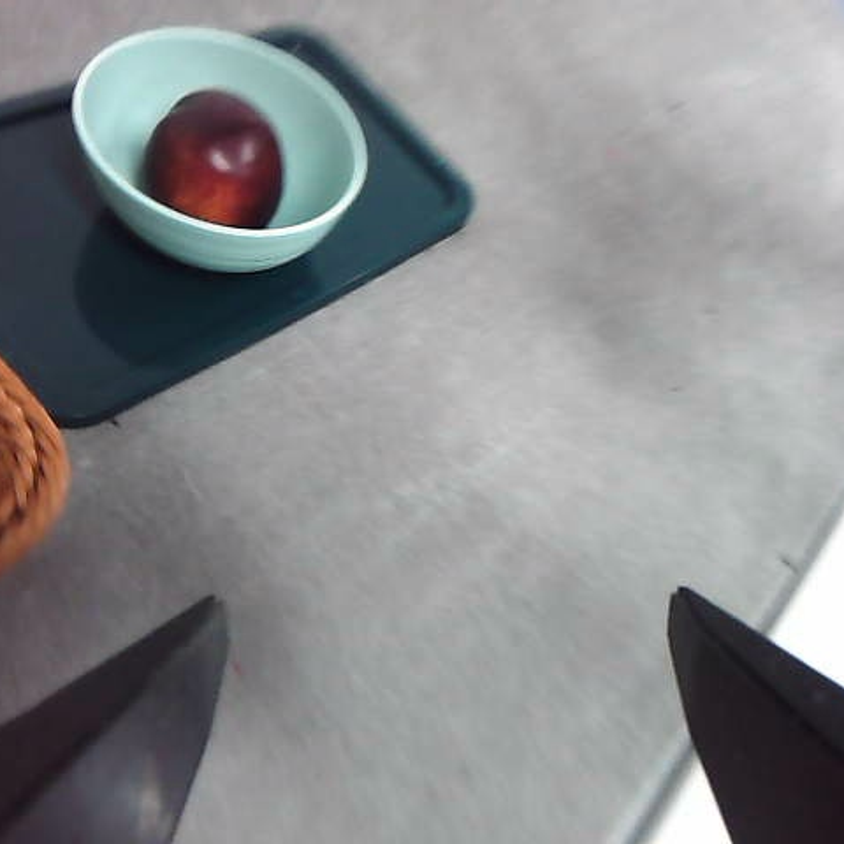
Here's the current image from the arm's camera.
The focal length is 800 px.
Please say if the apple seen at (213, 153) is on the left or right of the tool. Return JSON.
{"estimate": "left"}
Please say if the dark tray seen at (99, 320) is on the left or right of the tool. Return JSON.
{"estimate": "left"}
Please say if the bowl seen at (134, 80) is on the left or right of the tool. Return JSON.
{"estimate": "left"}
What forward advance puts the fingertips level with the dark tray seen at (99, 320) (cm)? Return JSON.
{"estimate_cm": 22.9}
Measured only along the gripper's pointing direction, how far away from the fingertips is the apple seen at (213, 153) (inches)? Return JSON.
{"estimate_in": 9.8}
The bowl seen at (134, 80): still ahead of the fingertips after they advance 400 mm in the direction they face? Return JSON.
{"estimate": false}
